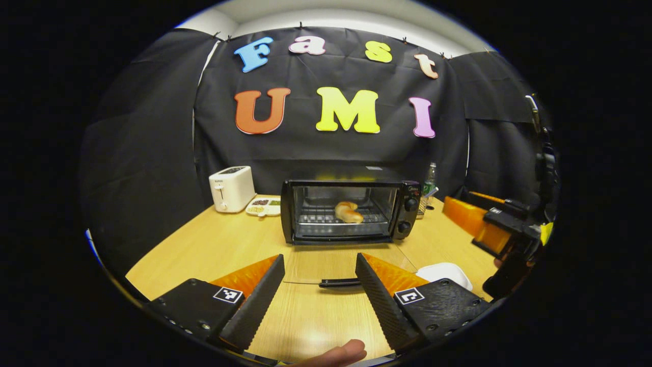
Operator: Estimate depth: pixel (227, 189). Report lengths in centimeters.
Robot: About 49.2 cm
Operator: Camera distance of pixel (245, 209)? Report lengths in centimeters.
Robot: About 55.9 cm
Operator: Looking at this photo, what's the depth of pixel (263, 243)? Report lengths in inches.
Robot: About 14.8 in
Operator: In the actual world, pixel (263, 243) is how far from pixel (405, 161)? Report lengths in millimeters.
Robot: About 815 mm
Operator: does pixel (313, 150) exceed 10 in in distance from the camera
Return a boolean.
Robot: True
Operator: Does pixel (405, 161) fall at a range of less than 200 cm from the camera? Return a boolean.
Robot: True
